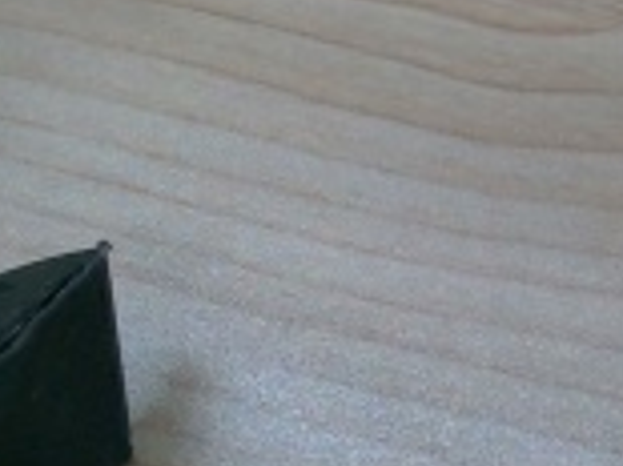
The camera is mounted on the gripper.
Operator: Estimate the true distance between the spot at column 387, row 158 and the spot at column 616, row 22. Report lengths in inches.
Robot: 1.5 inches.
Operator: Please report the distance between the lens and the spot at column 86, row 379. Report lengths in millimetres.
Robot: 80 millimetres.
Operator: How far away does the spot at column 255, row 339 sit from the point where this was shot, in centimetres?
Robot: 10.4 centimetres.
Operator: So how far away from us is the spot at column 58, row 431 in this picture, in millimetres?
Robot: 76 millimetres.
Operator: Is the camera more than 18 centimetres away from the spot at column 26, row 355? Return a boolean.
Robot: False
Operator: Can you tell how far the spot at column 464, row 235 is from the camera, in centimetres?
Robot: 10.5 centimetres.
